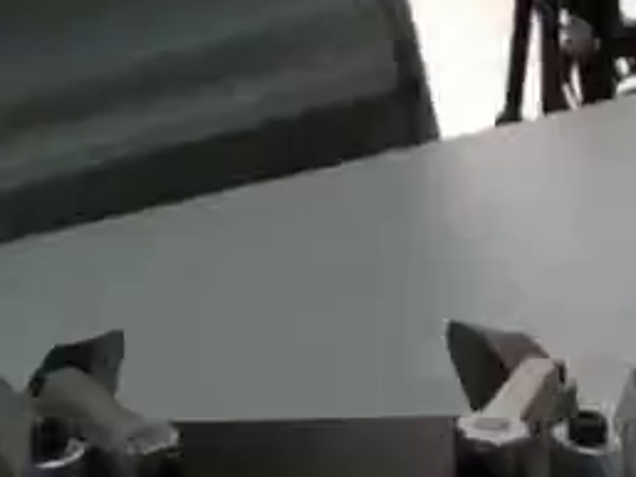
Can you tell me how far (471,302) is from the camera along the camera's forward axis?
37.2 centimetres

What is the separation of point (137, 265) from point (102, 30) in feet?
3.197

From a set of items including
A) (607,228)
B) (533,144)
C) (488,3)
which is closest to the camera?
(607,228)

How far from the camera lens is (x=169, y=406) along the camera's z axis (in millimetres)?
363

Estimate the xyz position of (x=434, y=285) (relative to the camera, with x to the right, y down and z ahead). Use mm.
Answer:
(54, 22, 394)

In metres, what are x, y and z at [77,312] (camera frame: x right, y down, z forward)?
(-0.139, 0.043, 0.471)

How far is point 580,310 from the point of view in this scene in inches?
13.60

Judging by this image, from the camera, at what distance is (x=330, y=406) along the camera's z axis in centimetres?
33.3

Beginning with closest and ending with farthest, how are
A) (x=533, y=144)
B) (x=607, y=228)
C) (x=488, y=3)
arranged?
(x=607, y=228)
(x=533, y=144)
(x=488, y=3)

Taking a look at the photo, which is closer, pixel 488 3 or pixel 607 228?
pixel 607 228

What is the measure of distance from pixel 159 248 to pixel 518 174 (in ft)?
0.742

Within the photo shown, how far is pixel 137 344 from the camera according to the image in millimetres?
419

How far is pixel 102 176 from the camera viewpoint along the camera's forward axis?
145.2cm

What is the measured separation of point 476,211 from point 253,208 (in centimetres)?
15.5

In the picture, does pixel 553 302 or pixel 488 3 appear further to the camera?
pixel 488 3

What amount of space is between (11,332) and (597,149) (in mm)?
355

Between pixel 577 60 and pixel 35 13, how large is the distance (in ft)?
2.924

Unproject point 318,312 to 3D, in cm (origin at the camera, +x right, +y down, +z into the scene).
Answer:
(-0.1, 3.5, 40.2)

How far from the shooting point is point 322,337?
380 millimetres

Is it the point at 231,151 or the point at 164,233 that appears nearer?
the point at 164,233

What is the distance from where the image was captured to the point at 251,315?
41.6 cm

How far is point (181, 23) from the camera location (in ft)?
4.463

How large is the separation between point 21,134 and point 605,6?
849mm
